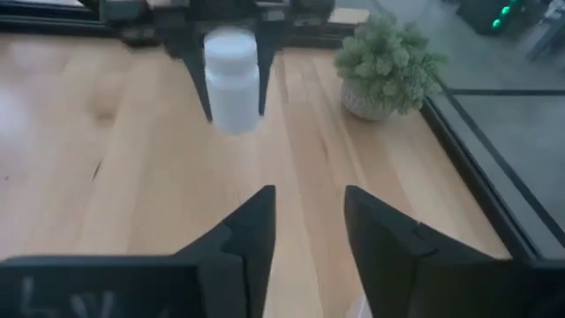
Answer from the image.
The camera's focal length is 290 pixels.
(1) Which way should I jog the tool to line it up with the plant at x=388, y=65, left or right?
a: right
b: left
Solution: a: right
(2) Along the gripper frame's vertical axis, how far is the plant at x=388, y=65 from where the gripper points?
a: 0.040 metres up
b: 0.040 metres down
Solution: a: 0.040 metres up
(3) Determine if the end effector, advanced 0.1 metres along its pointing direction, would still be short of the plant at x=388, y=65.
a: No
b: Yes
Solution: b: Yes
